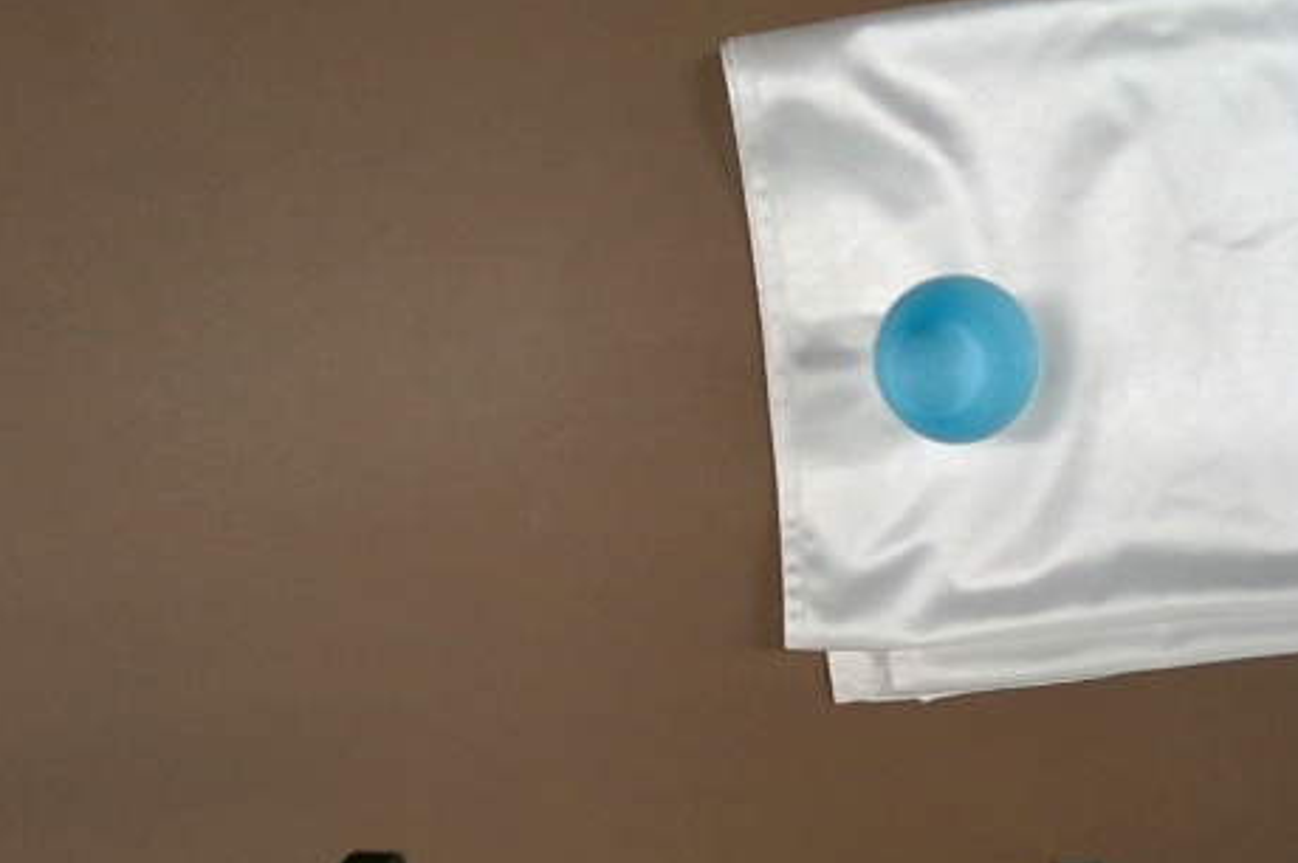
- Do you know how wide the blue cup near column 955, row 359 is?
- About 7.2 centimeters, judging by the image.
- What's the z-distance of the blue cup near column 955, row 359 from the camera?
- It's 47.9 centimeters away.
